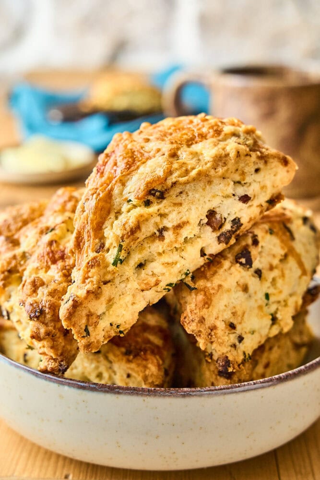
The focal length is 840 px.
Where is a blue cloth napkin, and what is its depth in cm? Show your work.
Pixel: (92, 124)
Edge pixels: (17, 118), (206, 105)
Apparent size = √((206 − 17)² + (118 − 105)²) = 189 px
Actual size ≈ 15.8 cm
Depth = focal length × actual size / apparent size = 840 × 15.8 / 189 = 70.2 cm
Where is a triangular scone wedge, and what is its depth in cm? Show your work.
Pixel: (162, 216)
Edge pixels: (62, 321), (250, 127)
Apparent size = √((250 − 62)² + (321 − 127)²) = 270 px
Actual size ≈ 11.3 cm
Depth = focal length × actual size / apparent size = 840 × 11.3 / 270 = 35.2 cm
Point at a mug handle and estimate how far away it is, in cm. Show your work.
Pixel: (177, 88)
Edge pixels: (162, 108), (211, 71)
Apparent size = √((211 − 162)² + (108 − 71)²) = 61 px
Actual size ≈ 4.5 cm
Depth = focal length × actual size / apparent size = 840 × 4.5 / 61 = 62.0 cm
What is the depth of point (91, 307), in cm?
34.3
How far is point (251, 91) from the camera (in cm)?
56.1
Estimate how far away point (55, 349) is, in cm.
35.0
